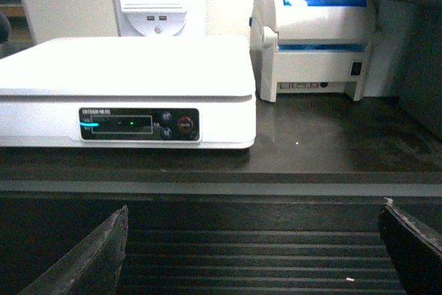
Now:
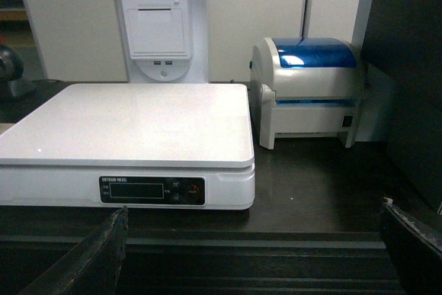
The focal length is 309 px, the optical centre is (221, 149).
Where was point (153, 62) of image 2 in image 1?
[146, 18]
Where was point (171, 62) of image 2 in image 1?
[165, 18]
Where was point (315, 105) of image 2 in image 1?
[321, 50]
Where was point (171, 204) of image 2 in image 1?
[161, 140]
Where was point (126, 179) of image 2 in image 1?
[109, 111]
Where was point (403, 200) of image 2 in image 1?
[421, 144]
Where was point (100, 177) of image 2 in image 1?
[81, 110]
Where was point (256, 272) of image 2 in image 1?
[257, 223]
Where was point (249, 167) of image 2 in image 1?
[249, 96]
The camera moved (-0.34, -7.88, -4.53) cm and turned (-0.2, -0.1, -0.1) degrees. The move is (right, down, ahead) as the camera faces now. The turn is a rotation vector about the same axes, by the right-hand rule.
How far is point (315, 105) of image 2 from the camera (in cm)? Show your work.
Match in image 1: (321, 50)
Lens distortion: small
Without the rotation = (321, 50) rotated by (0.2, 0.1, 0.1) degrees = (322, 49)
Disparity in y = 49 - 105 = -56 px
Pixels from centre = 49 - 149 = -100 px
Depth = (focal length · move down - pixels from centre · move ahead) / disparity = (309 · (-7.88) - (-100) · (-4.53)) / (-56) = (-2434.92 - 453) / (-56) = -2887.92 / (-56) = 51.6 cm
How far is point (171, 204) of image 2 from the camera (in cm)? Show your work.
Match in image 1: (161, 140)
Lens distortion: small
Without the rotation = (161, 140) rotated by (0.2, 0.1, 0.1) degrees = (162, 139)
Disparity in y = 139 - 204 = -65 px
Pixels from centre = 139 - 149 = -10 px
Depth = (focal length · move down - pixels from centre · move ahead) / disparity = (309 · (-7.88) - (-10) · (-4.53)) / (-65) = (-2434.92 - 45.3) / (-65) = -2480.22 / (-65) = 38.2 cm
